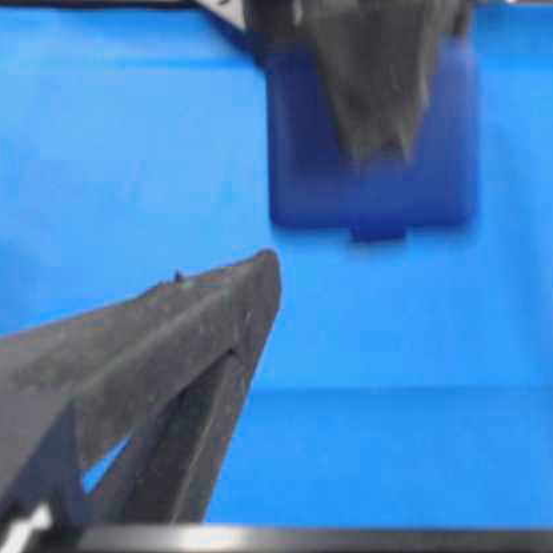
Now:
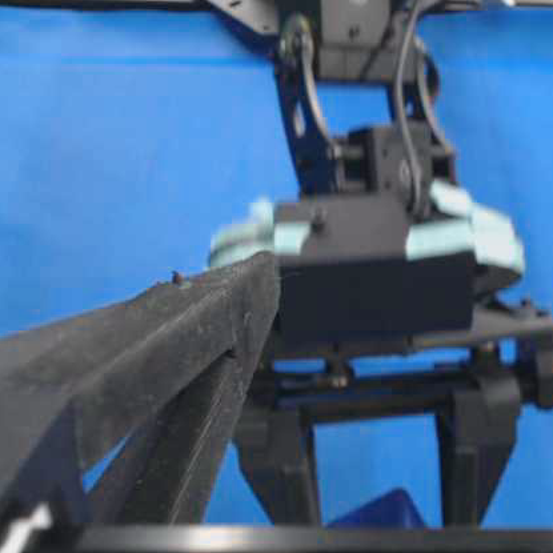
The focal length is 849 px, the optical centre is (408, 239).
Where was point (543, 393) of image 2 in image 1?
moved
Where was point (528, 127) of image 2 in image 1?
[529, 130]
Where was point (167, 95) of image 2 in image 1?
[153, 99]
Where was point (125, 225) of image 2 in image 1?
[109, 239]
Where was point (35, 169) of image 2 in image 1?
[15, 180]
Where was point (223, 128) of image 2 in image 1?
[211, 134]
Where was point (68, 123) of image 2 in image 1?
[50, 130]
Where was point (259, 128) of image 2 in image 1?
[249, 134]
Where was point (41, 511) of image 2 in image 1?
on the gripper
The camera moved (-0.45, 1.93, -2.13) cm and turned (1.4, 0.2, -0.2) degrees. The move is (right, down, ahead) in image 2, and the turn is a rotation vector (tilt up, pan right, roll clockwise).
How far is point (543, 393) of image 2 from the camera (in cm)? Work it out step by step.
Match in image 1: it moved, so can't triangulate
Estimated depth ~ 29.7 cm
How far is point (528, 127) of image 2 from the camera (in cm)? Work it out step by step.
Match in image 1: (529, 130)
Lens distortion: small
Corrected for the turn = (529, 130) rotated by (-1.4, -0.2, 0.2) degrees = (526, 151)
Shift in y = 151 - 127 = 24 px
Pixels from centre = 151 - 239 = -88 px
Depth = (focal length * move down - pixels from centre * move ahead) / shift = (849 * 1.93 - (-88) * (-2.13)) / 24 = (1638.57 - 187.44) / 24 = 1451.13 / 24 = 60.5 cm
